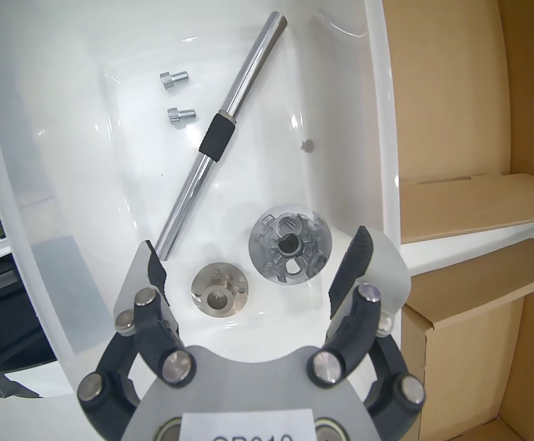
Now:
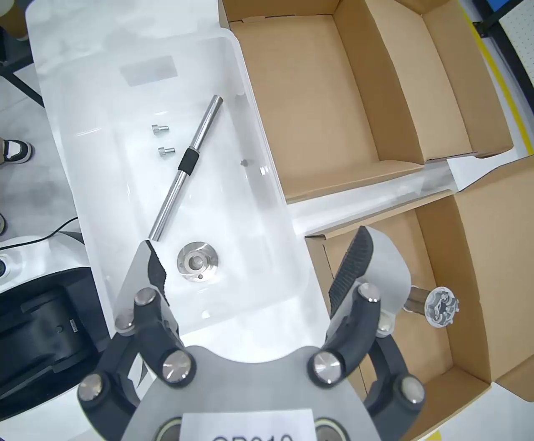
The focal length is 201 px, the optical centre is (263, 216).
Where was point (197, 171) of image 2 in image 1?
[229, 154]
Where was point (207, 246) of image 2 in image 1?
[235, 271]
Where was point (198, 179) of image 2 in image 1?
[229, 168]
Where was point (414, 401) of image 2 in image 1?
on the gripper
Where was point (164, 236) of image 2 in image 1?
[176, 251]
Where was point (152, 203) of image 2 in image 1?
[158, 200]
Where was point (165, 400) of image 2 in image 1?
on the gripper
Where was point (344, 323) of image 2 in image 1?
on the gripper
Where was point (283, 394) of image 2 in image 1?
on the gripper
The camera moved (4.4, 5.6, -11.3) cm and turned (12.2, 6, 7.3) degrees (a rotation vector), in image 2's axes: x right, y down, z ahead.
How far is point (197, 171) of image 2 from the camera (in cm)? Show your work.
Same point in image 1: (229, 154)
Lens distortion: small
Corrected for the turn = (229, 154) rotated by (-12.2, -6, -7.3) degrees = (204, 204)
Disparity in y = 204 - 171 = 33 px
Pixels from centre = 204 - 216 = -12 px
Depth = (focal length * move down - pixels from centre * move ahead) / disparity = (201 * 5.6 - (-12) * (-11.3)) / 33 = (1125.6 - 135.6) / 33 = 990 / 33 = 30.0 cm
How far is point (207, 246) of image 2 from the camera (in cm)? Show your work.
Same point in image 1: (235, 271)
Lens distortion: small
Corrected for the turn = (235, 271) rotated by (-12.2, -6, -7.3) degrees = (221, 327)
Disparity in y = 327 - 246 = 81 px
Pixels from centre = 327 - 216 = 111 px
Depth = (focal length * move down - pixels from centre * move ahead) / disparity = (201 * 5.6 - 111 * (-11.3)) / 81 = (1125.6 - (-1254.3)) / 81 = 2379.9 / 81 = 29.4 cm
